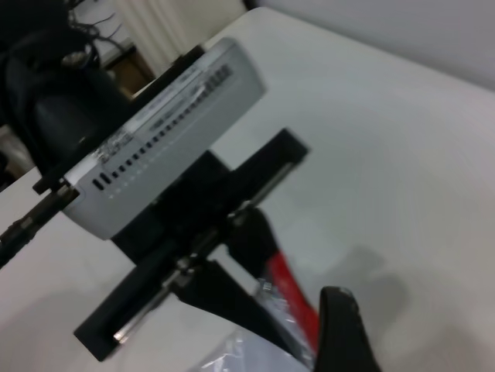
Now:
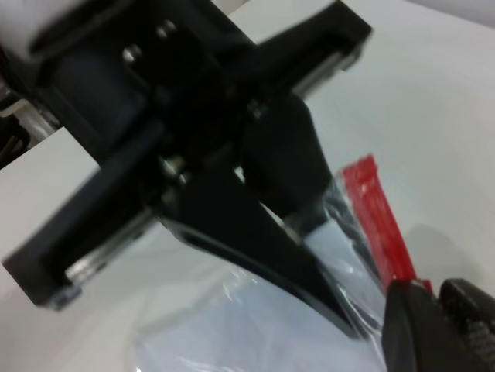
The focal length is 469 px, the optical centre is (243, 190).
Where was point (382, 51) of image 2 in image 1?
[346, 102]
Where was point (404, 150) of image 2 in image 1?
[364, 192]
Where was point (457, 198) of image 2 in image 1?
[407, 234]
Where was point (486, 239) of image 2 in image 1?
[429, 269]
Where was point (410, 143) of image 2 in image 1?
[369, 186]
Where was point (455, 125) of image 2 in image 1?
[405, 170]
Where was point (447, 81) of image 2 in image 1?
[399, 131]
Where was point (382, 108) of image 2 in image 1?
[346, 155]
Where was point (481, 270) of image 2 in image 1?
[426, 296]
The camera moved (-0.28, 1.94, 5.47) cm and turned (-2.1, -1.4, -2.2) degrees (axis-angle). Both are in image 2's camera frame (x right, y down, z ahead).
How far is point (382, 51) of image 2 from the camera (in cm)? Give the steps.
Same point in image 1: (346, 102)
Lens distortion: small
With the camera's turn undone = (346, 102) rotated by (2.1, 1.4, 2.2) degrees = (363, 88)
Shift in y = 88 - 51 = 37 px
Pixels from centre = 88 - 190 = -102 px
Depth = (focal length * move down - pixels from centre * move ahead) / shift = (469 * 1.94 - (-102) * 5.47) / 37 = (909.86 - (-557.94)) / 37 = 1467.8 / 37 = 39.7 cm
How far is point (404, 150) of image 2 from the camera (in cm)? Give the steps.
Same point in image 1: (364, 192)
Lens distortion: small
With the camera's turn undone = (364, 192) rotated by (2.1, 1.4, 2.2) degrees = (377, 180)
Shift in y = 180 - 150 = 30 px
Pixels from centre = 180 - 190 = -10 px
Depth = (focal length * move down - pixels from centre * move ahead) / shift = (469 * 1.94 - (-10) * 5.47) / 30 = (909.86 - (-54.7)) / 30 = 964.56 / 30 = 32.2 cm
